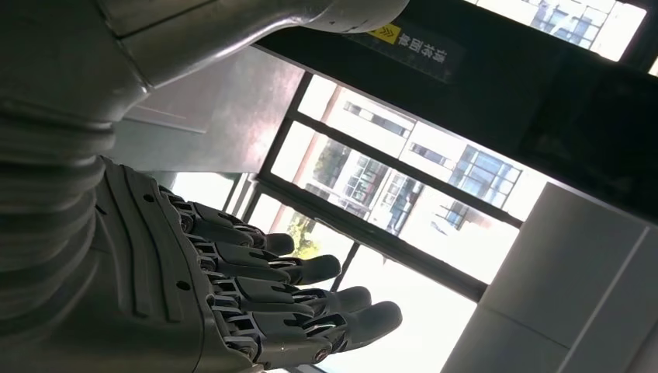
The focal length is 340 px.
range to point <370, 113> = 304 cm.
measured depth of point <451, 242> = 285 cm.
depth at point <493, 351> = 253 cm.
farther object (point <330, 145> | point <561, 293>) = Point <330, 145>.
